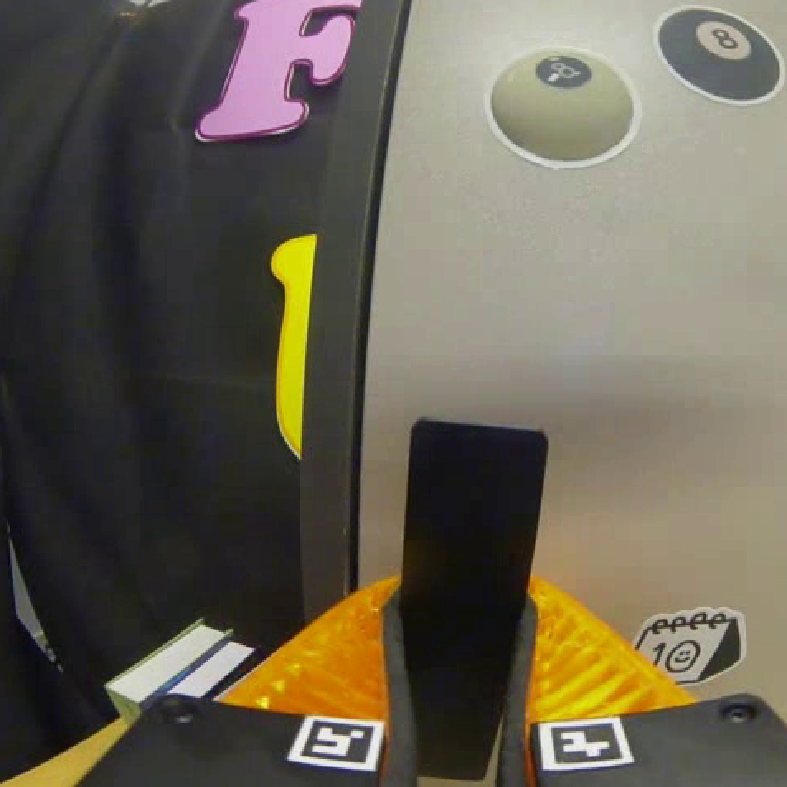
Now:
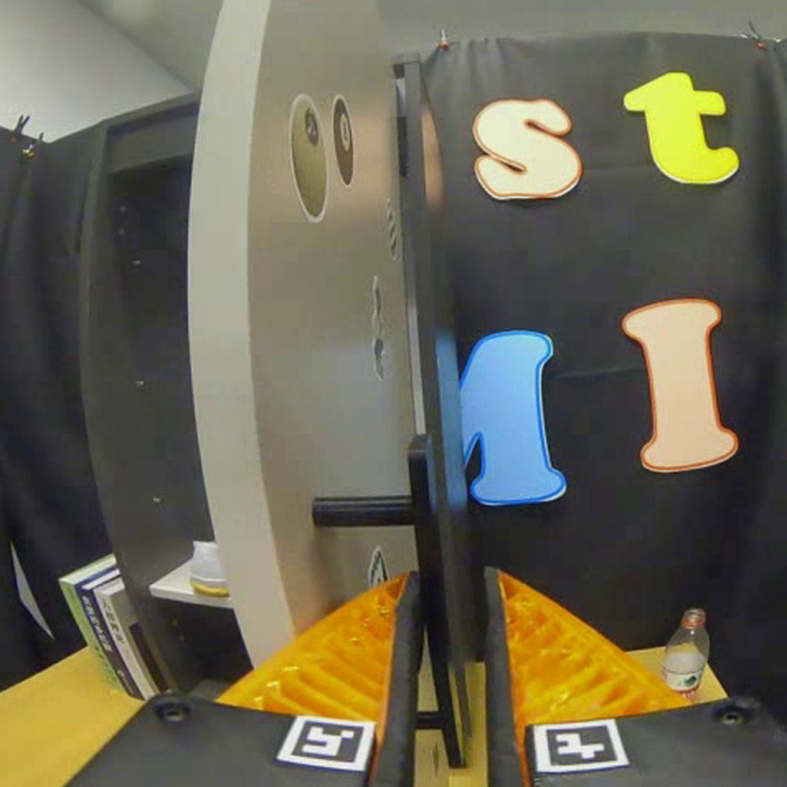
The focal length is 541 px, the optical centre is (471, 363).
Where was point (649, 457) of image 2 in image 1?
hidden
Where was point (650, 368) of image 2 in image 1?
hidden
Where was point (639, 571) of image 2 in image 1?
hidden
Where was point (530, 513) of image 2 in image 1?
hidden
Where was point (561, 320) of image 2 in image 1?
hidden
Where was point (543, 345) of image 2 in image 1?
hidden
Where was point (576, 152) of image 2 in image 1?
hidden
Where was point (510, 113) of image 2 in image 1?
hidden
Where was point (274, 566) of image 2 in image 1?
moved
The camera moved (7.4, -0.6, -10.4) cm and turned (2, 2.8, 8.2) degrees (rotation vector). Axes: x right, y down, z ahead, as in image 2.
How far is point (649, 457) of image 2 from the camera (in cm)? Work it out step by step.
In image 1: hidden, so can't triangulate
Depth: about 84.1 cm
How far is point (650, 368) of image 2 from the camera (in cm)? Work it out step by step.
In image 1: hidden, so can't triangulate
Depth: about 84.9 cm
